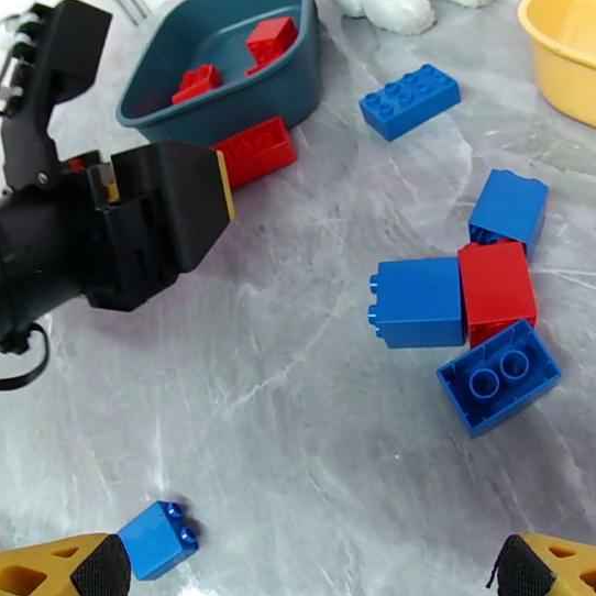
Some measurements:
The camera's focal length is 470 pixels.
(1) If the camera swivels sideways, in which direction, left or right, does the side-lying blue lego located at (511, 203) get centred before it is lost?
Solution: right
(2) With the camera's rightward direction counted as positive, is the sideways correction the gripper needs to line up with the side-lying blue lego located at (511, 203) positive or negative?
Solution: positive
